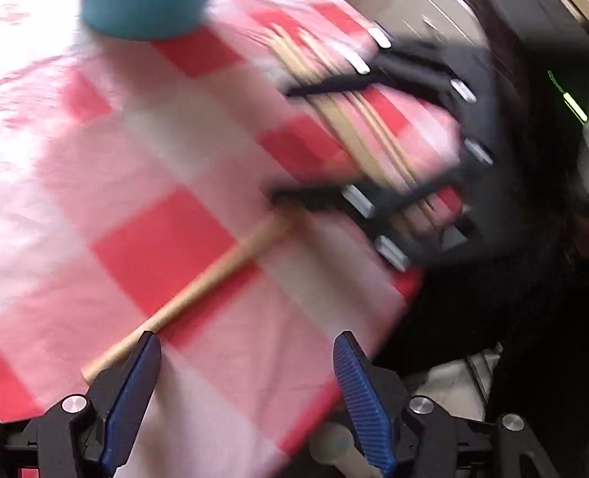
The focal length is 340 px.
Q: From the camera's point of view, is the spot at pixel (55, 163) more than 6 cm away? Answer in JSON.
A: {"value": true}
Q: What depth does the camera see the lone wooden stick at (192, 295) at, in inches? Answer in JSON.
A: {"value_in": 5.5}
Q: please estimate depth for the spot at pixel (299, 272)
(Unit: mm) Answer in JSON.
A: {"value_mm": 173}
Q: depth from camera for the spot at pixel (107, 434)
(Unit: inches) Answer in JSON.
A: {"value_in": 2.4}
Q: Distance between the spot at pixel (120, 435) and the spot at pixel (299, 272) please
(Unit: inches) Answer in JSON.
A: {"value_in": 4.7}
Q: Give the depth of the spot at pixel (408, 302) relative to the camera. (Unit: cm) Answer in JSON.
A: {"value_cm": 20.8}
